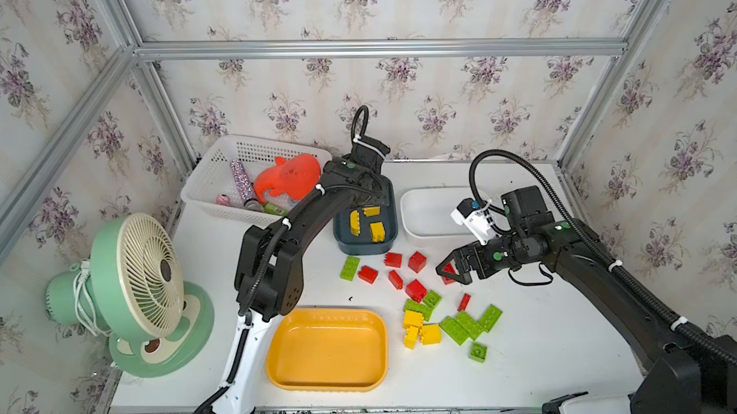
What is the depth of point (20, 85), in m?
0.669
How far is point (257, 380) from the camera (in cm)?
61.4
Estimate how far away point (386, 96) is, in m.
1.145
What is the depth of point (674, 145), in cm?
87.6
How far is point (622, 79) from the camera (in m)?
1.037
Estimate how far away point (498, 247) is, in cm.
70.1
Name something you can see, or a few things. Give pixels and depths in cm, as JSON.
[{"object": "red lego brick", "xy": [417, 261], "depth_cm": 97.7}, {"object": "red lego brick", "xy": [415, 290], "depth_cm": 93.8}, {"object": "red flat lego brick", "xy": [393, 277], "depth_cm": 96.2}, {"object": "green lego plate", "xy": [348, 272], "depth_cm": 99.5}, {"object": "white perforated basket", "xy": [208, 176], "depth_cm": 110.3}, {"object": "green desk fan", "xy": [133, 290], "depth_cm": 64.3}]
